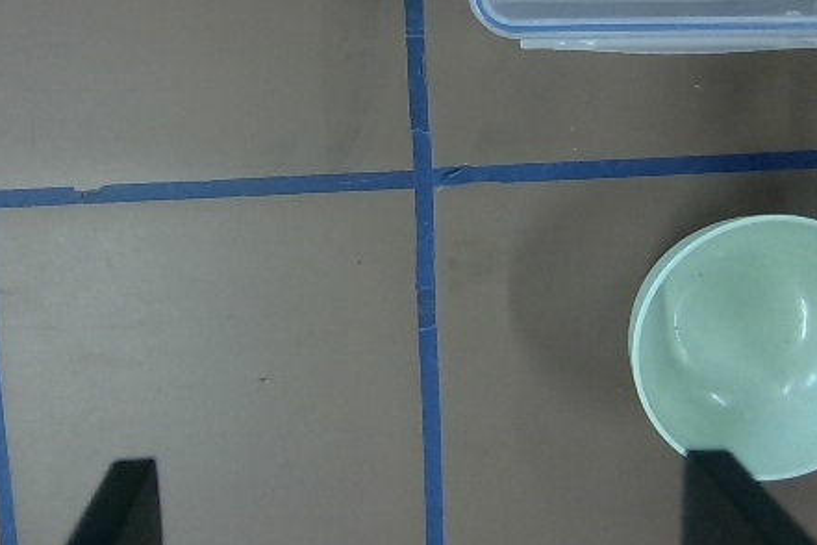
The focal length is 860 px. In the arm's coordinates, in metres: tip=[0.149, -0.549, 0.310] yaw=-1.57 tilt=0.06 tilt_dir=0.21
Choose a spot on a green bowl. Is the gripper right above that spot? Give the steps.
Green bowl: at (766, 330)
Spot straight below the gripper: (383, 236)
Offset right in the picture ~ 0.207 m
Offset up in the picture ~ -0.057 m
Picture right, in the arm's axes = (cos(yaw), sin(yaw)) = (cos(-1.57), sin(-1.57)) = (0.001, -1.000)
Picture up, in the arm's axes = (-sin(yaw), cos(yaw)) = (1.000, 0.001)
Move = offset right * picture right + offset up * picture up = 0.207 * (0.001, -1.000) + (-0.057) * (1.000, 0.001) = (-0.057, -0.207) m
New position = tip + move = (0.149, -0.549) + (-0.057, -0.207) = (0.092, -0.756) m
Distance to move = sqrt((-0.057)**2 + (-0.207)**2) = 0.215 m
Lined up (within 0.02 m)? 0.215 >= 0.02, so no
